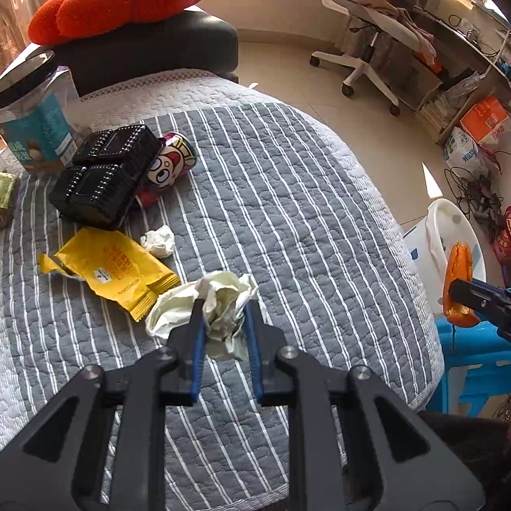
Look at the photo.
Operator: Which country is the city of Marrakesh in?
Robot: Marrakesh is in Morocco.
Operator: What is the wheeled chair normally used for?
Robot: It is used for sitting on, usually at a desk.
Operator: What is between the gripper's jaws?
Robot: A crumpled, pale piece of paper or wrapper
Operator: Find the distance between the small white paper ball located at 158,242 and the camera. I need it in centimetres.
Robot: 23.1 cm.
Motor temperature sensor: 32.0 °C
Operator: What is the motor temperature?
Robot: 32.0 °C
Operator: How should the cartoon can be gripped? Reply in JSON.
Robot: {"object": "cartoon can", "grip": "around the sides", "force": "gentle", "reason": "thin walls may dent"}
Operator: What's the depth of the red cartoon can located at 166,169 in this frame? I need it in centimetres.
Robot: About 23.7 cm.
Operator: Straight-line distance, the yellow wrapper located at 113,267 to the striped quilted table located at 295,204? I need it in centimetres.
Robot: roughly 21.3 cm
